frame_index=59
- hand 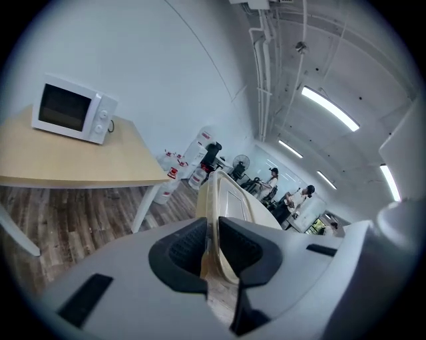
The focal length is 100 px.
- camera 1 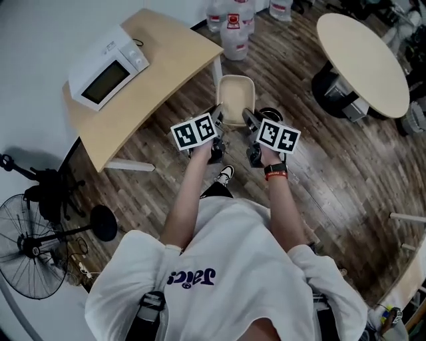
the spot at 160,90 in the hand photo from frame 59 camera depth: 3.6 ft.
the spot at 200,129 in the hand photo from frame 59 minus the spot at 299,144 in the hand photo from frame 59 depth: -6.6 ft.
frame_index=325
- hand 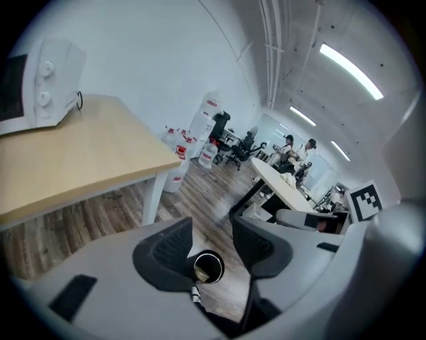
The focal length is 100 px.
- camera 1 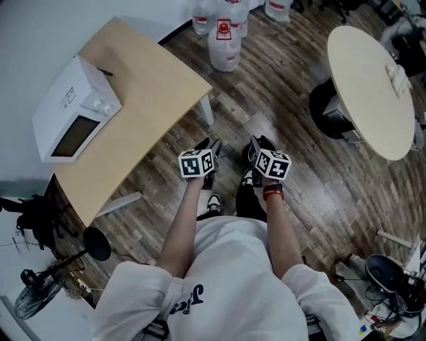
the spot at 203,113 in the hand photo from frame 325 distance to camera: 5.7 ft.
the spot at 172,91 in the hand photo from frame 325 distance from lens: 3.7 ft.
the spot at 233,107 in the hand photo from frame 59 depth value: 8.0 ft.
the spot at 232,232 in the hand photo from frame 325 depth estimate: 3.7 ft.
